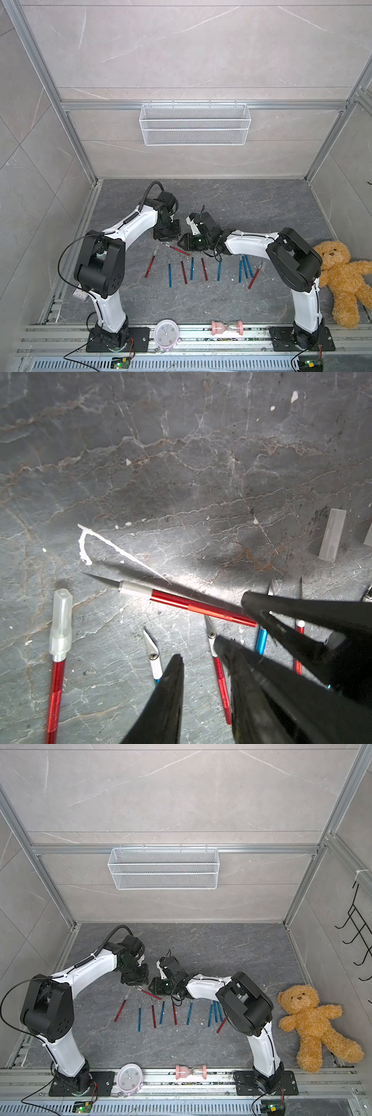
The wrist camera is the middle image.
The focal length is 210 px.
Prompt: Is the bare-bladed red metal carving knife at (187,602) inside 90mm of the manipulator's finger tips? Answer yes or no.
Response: yes

